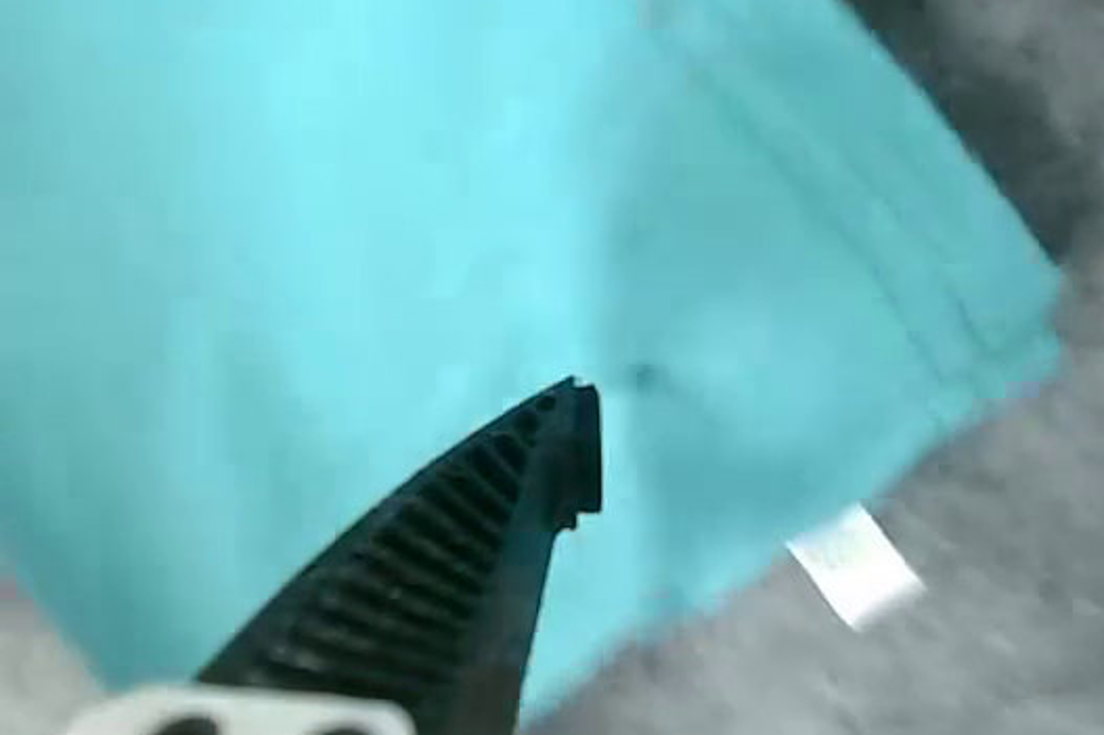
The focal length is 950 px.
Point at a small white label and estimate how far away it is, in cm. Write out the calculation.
Pixel: (857, 568)
Edges: (821, 592), (890, 541)
Apparent size = √((890 - 821)² + (592 - 541)²) = 86 px
True size ≈ 1.5 cm
Distance from the camera = focal length × true size / apparent size = 950 × 1.5 / 86 = 16.6 cm
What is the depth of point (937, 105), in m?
0.13
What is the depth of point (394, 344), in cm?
15.2
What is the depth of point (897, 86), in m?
0.12
